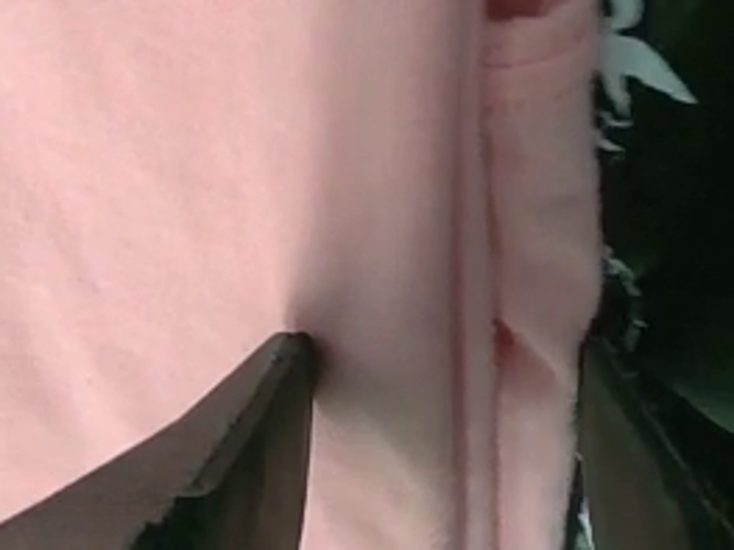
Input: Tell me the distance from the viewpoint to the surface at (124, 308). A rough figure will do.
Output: 165 millimetres.
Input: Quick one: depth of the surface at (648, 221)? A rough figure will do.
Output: 136 millimetres.
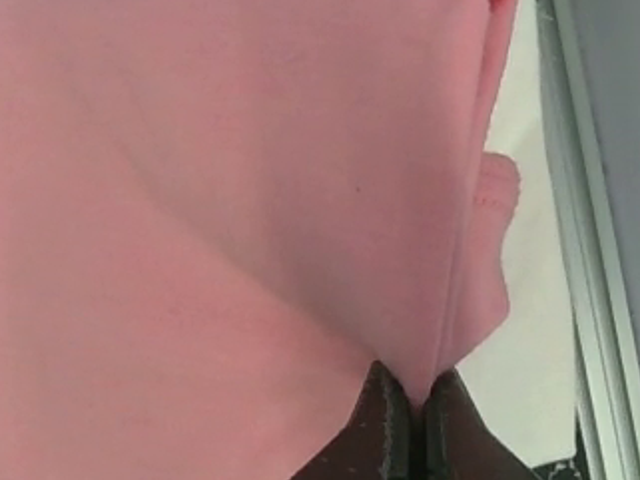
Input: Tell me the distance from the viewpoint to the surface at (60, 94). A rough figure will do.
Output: 192 millimetres.
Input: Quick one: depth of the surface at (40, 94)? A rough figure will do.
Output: 193 millimetres.
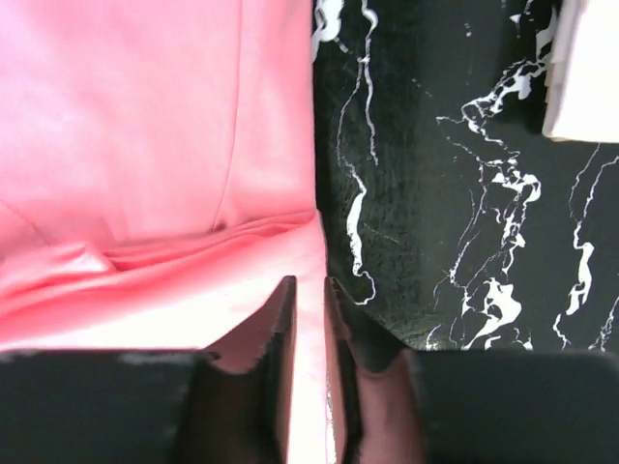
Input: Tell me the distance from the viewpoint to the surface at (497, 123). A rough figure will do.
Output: 188 millimetres.
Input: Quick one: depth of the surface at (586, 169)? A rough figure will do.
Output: 204 millimetres.
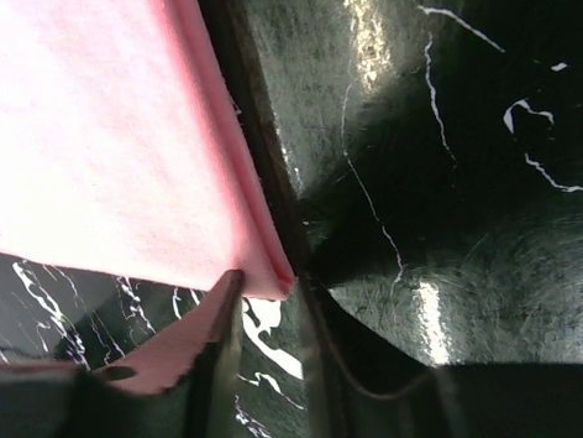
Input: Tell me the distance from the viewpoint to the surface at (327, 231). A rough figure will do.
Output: 135 millimetres.
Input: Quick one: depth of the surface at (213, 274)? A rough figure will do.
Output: 160 millimetres.
